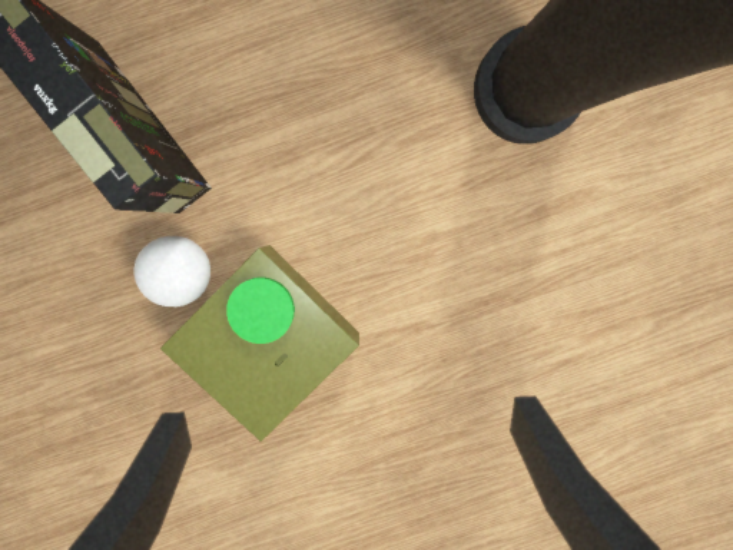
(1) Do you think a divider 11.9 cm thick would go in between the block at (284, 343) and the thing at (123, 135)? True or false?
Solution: false
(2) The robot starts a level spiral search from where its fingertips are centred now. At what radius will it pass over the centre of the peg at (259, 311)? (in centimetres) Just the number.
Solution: 7.2
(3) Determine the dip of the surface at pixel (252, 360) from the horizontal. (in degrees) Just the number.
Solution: 0
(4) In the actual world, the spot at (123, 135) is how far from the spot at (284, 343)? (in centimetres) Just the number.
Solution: 18.0
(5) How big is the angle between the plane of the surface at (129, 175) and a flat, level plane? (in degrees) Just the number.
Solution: 0
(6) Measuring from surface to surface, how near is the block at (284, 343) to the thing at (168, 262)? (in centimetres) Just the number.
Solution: 0.9
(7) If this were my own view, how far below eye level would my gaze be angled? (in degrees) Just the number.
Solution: 84
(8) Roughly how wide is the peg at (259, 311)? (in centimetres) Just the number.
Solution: 5.0
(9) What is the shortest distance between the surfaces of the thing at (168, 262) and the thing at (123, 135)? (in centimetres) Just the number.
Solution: 1.8
